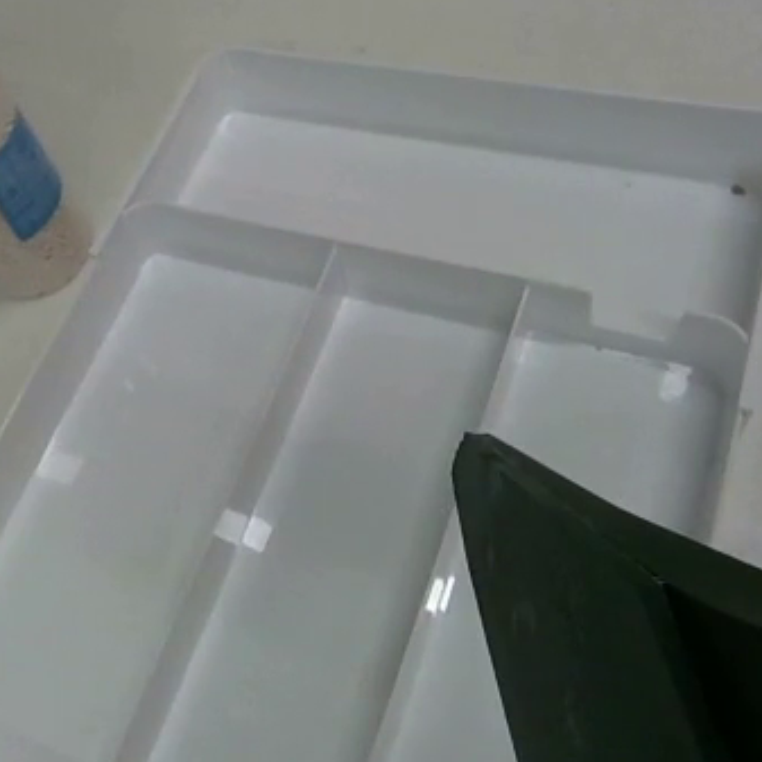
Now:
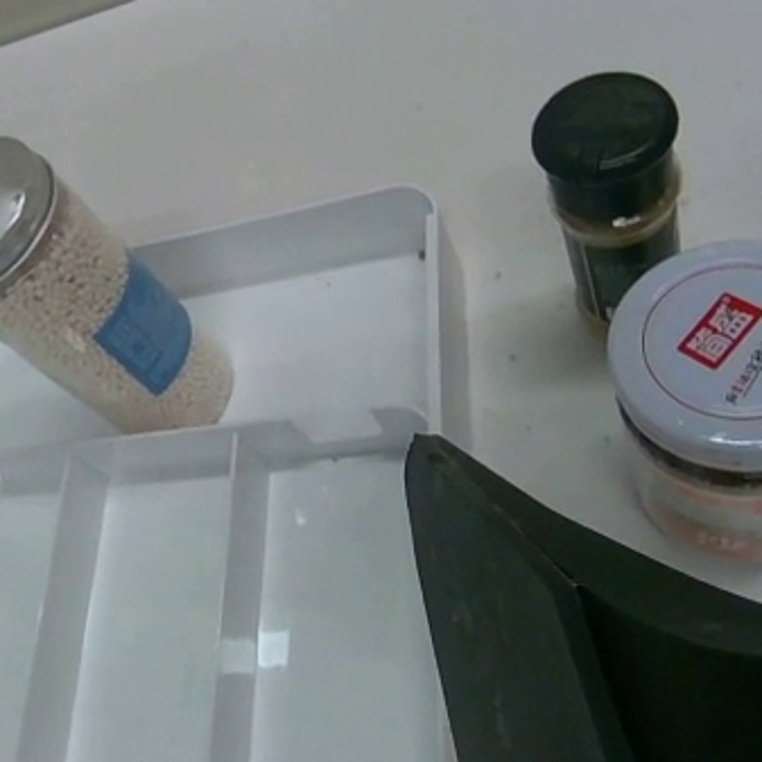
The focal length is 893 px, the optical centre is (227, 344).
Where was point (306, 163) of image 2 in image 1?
[625, 60]
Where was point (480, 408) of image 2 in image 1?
[760, 352]
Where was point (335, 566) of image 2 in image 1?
[575, 446]
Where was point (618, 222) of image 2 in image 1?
out of view
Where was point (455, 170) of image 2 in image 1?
out of view
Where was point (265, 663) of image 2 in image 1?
hidden
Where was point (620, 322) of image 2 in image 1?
out of view
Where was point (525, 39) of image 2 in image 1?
out of view
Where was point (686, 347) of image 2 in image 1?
out of view
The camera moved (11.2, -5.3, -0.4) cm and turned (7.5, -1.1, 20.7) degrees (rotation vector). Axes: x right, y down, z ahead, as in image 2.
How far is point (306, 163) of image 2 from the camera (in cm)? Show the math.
Same point in image 1: (625, 60)
Lens distortion: small
Without the rotation = (625, 60) rotated by (-7.5, 1.1, -20.7) degrees = (527, 61)
Shift in x = 527 - 306 = 221 px
Pixels from centre = 527 - 227 = 300 px
Depth = (focal length * move right - pixels from centre * move ahead) / shift = (893 * 11.2 - 300 * (-0.4)) / 221 = (10001.6 - (-120)) / 221 = 10121.6 / 221 = 45.8 cm
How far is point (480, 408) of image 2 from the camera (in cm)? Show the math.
Same point in image 1: (760, 352)
Lens distortion: small
Without the rotation = (760, 352) rotated by (-7.5, 1.1, -20.7) degrees = (770, 273)
Shift in x = 770 - 480 = 290 px
Pixels from centre = 770 - 227 = 543 px
Depth = (focal length * move right - pixels from centre * move ahead) / shift = (893 * 11.2 - 543 * (-0.4)) / 290 = (10001.6 - (-217.2)) / 290 = 10218.8 / 290 = 35.2 cm
